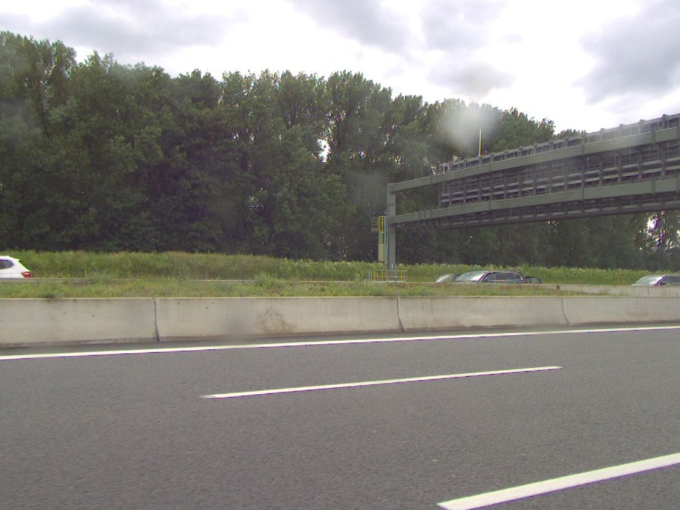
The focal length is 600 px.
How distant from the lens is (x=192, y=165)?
76.1 metres

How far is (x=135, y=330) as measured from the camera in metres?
10.9

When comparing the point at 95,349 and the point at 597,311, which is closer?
the point at 95,349

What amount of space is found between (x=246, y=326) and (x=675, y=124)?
34.2m

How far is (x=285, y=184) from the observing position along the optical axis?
7898cm

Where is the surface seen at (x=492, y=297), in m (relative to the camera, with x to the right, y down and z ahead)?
(3.97, 1.10, 16.73)

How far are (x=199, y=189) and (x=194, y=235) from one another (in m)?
5.70

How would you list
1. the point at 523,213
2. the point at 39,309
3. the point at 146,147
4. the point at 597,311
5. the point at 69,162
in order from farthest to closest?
the point at 146,147, the point at 69,162, the point at 523,213, the point at 597,311, the point at 39,309

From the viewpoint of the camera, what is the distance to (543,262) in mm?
80104

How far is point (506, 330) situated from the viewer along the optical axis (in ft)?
47.8

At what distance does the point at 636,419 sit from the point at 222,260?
49589 mm

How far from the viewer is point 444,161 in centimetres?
5354

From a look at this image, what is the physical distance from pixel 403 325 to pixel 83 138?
2811 inches

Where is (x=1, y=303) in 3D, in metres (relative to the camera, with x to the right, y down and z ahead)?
(-5.82, 0.79, 9.68)

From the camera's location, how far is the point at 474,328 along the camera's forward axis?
1482 cm

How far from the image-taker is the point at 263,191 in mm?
78272

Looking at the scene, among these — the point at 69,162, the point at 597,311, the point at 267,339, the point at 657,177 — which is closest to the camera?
the point at 267,339

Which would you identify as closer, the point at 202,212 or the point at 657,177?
the point at 657,177

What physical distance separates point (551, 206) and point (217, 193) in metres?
44.1

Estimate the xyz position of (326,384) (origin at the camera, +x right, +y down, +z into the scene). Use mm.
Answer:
(-183, 1538, 7420)

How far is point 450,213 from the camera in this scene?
174 ft

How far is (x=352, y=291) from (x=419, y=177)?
41442mm

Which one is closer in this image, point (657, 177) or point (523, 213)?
point (657, 177)
